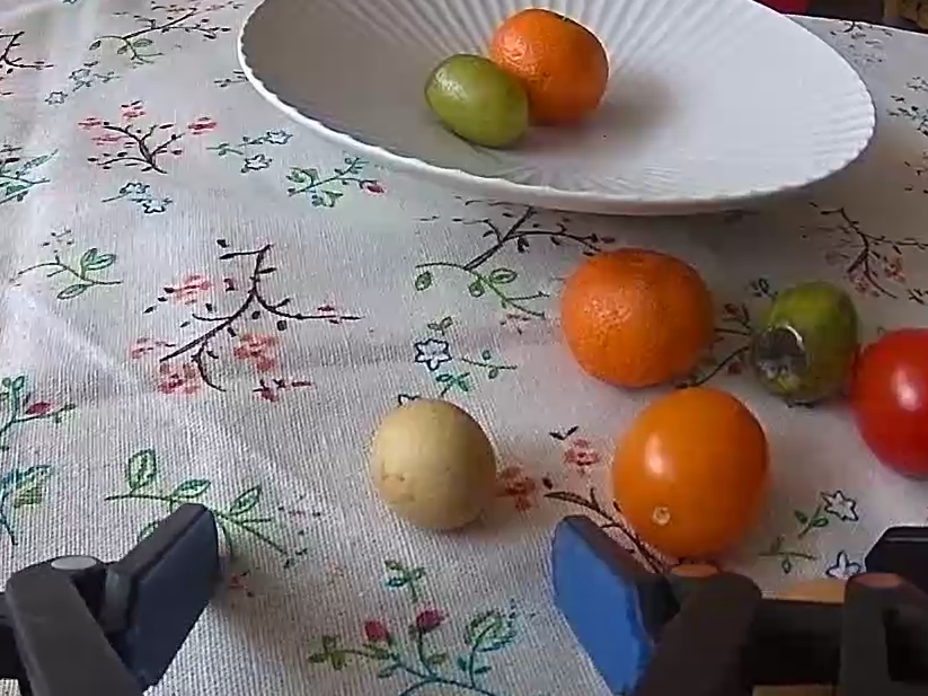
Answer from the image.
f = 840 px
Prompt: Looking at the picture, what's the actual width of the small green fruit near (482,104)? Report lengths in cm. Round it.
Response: 4 cm

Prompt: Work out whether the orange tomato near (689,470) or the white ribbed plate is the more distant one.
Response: the white ribbed plate

